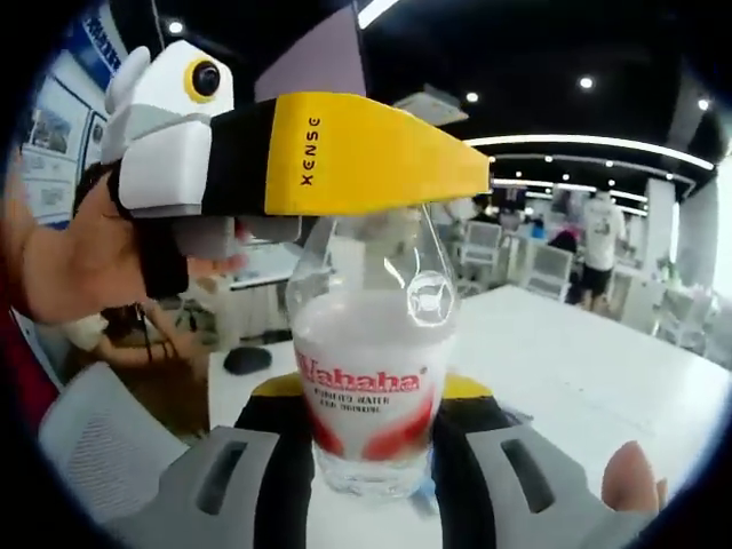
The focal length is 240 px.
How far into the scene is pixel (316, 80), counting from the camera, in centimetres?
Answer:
It's about 49.3 cm away.
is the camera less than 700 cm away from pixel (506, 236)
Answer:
yes
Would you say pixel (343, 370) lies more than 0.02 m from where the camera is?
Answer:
yes
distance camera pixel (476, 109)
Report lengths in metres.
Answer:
It's roughly 2.826 m from the lens.
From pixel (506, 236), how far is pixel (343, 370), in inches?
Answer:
Around 149.1 in, point to point.
